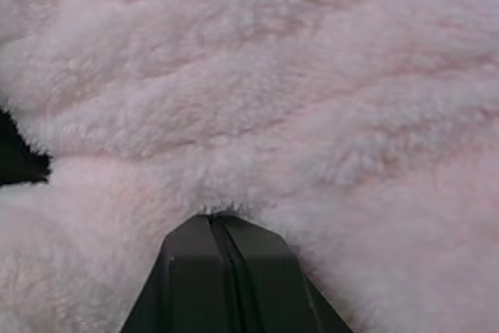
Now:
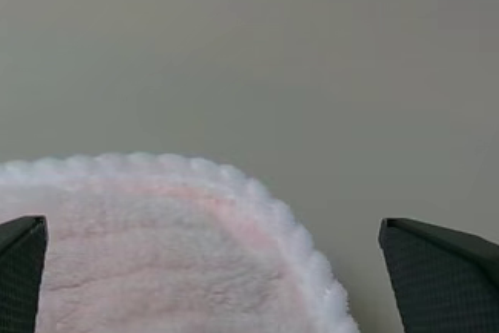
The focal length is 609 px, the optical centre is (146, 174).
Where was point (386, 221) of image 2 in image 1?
on the gripper
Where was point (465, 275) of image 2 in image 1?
on the gripper
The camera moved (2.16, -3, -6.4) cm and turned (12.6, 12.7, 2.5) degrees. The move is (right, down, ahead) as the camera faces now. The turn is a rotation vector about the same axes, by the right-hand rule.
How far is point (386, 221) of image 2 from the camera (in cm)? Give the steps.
Same point in image 1: it moves with the camera, so can't triangulate
Depth ≈ 10.1 cm
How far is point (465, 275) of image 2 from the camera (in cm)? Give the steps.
Same point in image 1: it moves with the camera, so can't triangulate
Depth ≈ 7.6 cm
